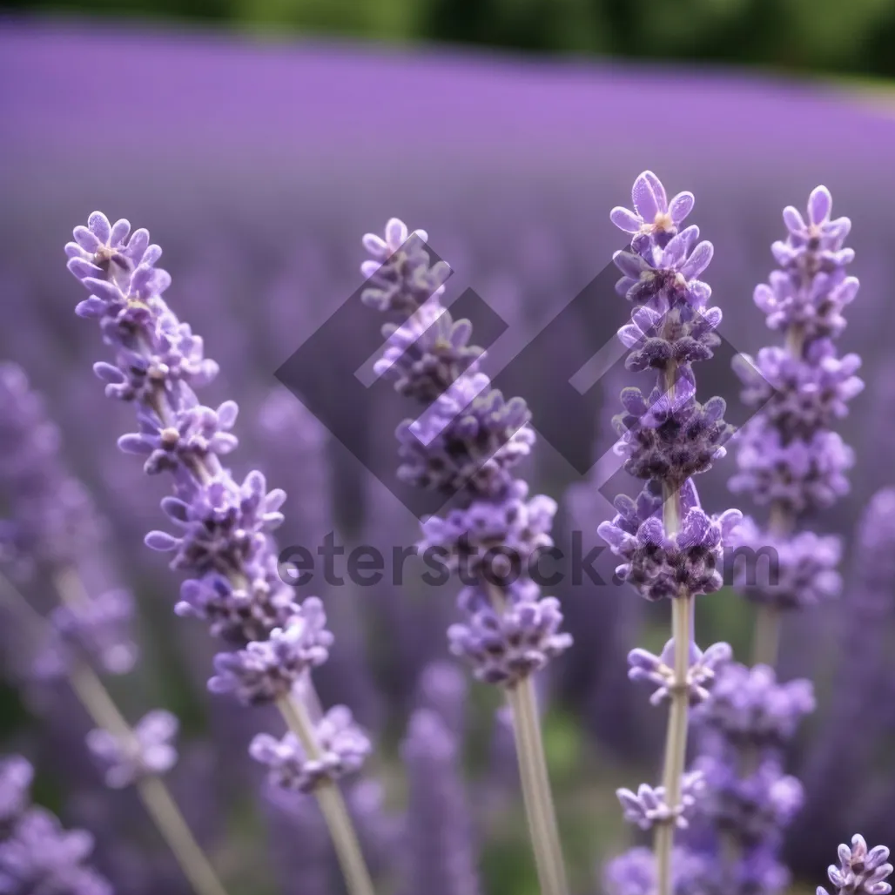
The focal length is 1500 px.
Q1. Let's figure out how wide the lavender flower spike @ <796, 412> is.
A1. 15 mm

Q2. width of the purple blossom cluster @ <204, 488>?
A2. 17 mm

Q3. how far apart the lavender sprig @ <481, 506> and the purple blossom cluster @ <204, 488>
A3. 37 mm

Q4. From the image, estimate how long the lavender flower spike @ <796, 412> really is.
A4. 72 mm

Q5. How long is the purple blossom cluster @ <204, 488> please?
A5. 80 mm

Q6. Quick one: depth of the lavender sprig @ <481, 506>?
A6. 201 mm

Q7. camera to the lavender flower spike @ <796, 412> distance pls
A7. 224 mm

